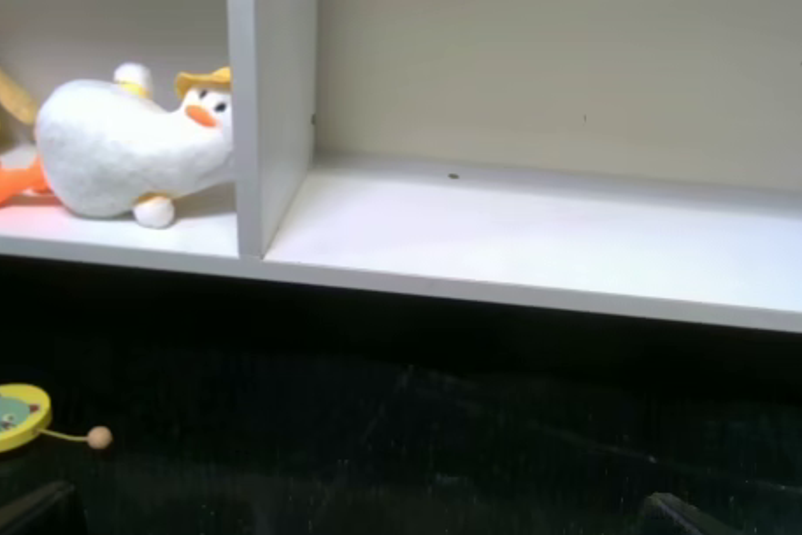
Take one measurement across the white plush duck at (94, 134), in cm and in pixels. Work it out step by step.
True span ~ 7.6 cm
Edges: (91, 216), (96, 81)
Span in the image = sqrt((96 - 91)**2 + (216 - 81)**2) = 135 px
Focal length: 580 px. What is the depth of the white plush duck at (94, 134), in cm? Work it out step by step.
Depth = focal length * true span / span in the image = 580 * 7.6 / 135 = 32.7 cm
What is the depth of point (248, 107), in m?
0.28
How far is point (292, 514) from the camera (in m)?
0.28
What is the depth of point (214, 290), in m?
0.46
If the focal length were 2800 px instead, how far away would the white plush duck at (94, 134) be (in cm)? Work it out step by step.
Depth = focal length * true span / span in the image = 2800 * 7.6 / 135 = 157.6 cm
